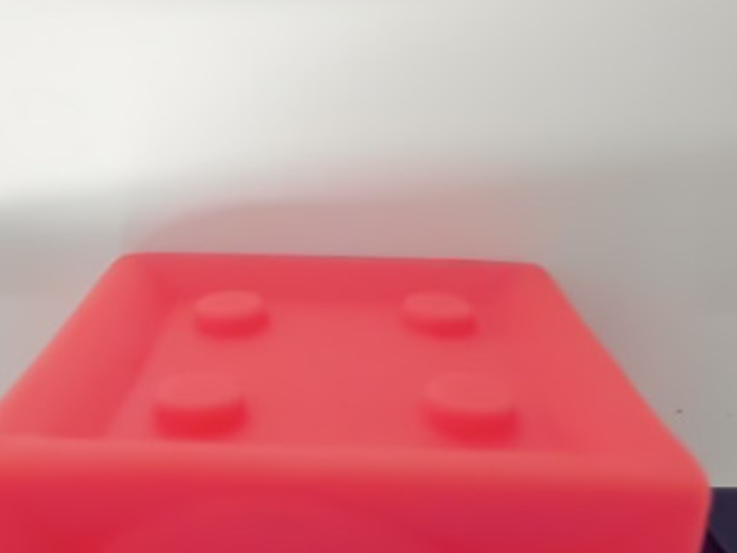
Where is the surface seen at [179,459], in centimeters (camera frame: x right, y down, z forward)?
(-1.4, 1.4, 6.7)

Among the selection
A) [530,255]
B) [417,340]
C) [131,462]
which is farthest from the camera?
[530,255]

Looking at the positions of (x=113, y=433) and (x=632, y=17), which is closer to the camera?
(x=113, y=433)

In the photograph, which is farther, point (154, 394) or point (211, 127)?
point (211, 127)

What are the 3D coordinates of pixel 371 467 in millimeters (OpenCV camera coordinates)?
(0, 14, 68)

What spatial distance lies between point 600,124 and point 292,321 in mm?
45

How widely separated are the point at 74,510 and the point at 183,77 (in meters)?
0.057

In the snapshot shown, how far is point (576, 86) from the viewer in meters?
0.108

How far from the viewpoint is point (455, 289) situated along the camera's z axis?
106 millimetres

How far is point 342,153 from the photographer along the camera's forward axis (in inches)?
4.32

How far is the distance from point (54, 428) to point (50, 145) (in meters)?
0.050

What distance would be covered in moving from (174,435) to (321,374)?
0.016 meters

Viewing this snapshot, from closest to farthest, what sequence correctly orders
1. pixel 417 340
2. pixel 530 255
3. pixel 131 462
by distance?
1. pixel 131 462
2. pixel 417 340
3. pixel 530 255

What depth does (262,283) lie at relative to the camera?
10.3cm

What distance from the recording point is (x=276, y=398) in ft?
0.254

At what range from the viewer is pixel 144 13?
0.104 meters

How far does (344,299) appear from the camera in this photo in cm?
10.2

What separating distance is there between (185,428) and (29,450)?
12 millimetres

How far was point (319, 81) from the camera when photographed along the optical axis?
10.7cm

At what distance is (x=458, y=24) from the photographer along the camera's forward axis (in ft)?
0.346

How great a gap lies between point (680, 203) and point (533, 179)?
0.018m

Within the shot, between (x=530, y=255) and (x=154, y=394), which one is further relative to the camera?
(x=530, y=255)

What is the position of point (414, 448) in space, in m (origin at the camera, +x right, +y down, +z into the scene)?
(0.003, 0.013, 0.070)
